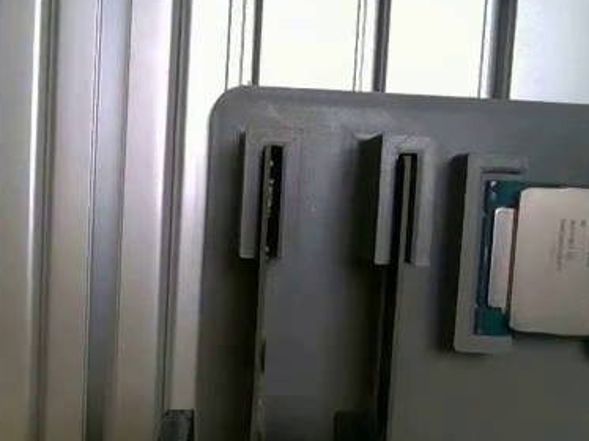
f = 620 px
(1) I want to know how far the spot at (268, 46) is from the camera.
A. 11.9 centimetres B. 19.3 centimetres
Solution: B. 19.3 centimetres
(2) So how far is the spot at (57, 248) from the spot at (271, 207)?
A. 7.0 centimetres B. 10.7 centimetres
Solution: A. 7.0 centimetres
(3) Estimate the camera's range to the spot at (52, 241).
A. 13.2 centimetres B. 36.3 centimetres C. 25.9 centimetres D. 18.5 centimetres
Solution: D. 18.5 centimetres
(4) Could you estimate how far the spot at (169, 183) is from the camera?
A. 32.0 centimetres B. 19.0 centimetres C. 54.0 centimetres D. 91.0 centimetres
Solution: B. 19.0 centimetres
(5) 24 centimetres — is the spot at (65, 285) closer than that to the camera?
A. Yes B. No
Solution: A. Yes
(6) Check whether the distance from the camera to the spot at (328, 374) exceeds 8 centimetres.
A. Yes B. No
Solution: A. Yes
